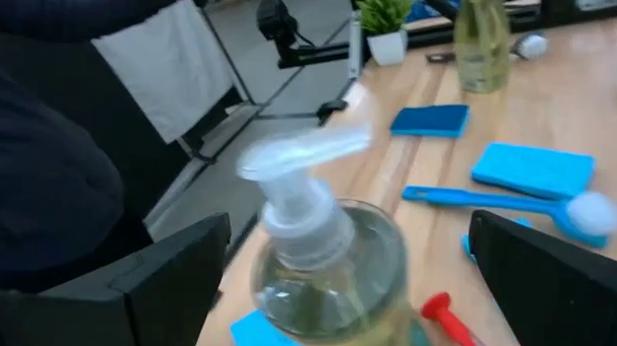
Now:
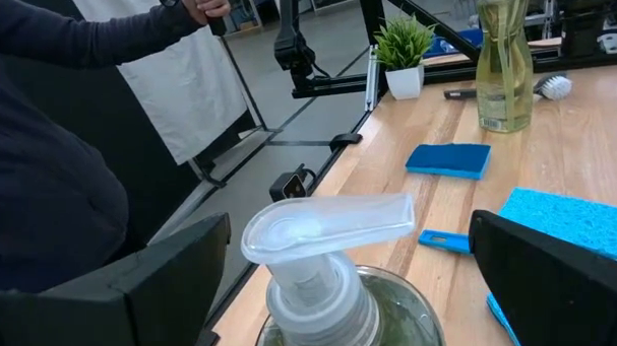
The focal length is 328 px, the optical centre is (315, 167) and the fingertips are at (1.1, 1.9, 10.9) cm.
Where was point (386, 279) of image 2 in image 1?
[365, 210]
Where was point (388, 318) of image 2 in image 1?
[362, 237]
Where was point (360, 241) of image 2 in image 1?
[333, 154]
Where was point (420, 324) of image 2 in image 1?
[388, 245]
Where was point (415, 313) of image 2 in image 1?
[386, 237]
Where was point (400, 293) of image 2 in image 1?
[377, 222]
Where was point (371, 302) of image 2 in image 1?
[348, 223]
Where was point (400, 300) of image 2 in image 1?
[375, 227]
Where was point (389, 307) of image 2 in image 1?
[364, 229]
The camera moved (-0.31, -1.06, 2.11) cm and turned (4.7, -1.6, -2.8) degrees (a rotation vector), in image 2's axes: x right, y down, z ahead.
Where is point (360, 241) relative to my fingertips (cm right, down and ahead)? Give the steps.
Match in image 1: (333, 154)
Lens distortion: small
Corrected for the turn = (333, 154) rotated by (-4.7, 1.6, 2.8) degrees = (342, 182)
Parallax in y = 182 - 241 = -59 px
Pixels from centre = 182 - 167 = 15 px
Depth = (focal length * move down - pixels from centre * move ahead) / parallax = (328 * (-1.06) - 15 * 2.11) / (-59) = (-347.68 - 31.65) / (-59) = -379.33 / (-59) = 6.4 cm
Right of the camera = (x - centre x) * depth / focal length = (360 - 315) * 6.4 / 328 = 0.9 cm
Down from the camera = (y - centre y) * depth / focal length = (241 - 167) * 6.4 / 328 = 1.4 cm
From the fingertips = (right, down, depth) - fingertips = (0.9, 1.4, 6.4) - (1.1, 1.9, 10.9) = (-0.2, -0.5, -4.5) cm
Between the fingers? no
